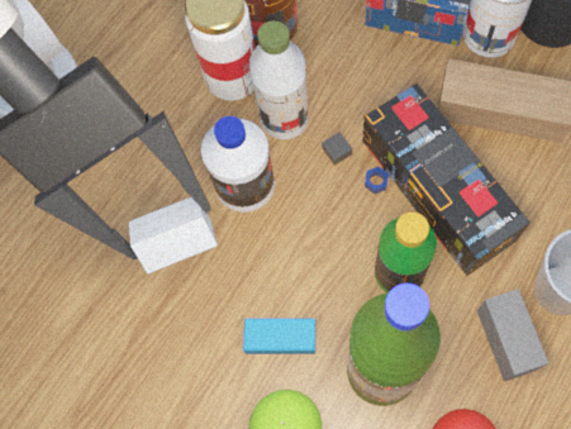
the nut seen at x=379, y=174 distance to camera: 88.5cm.
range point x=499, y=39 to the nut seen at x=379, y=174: 21.5cm.
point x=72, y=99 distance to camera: 60.7cm.
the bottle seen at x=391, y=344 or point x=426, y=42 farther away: Point x=426, y=42.
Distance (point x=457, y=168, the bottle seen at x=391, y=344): 28.9cm.
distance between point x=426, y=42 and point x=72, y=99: 49.3cm.
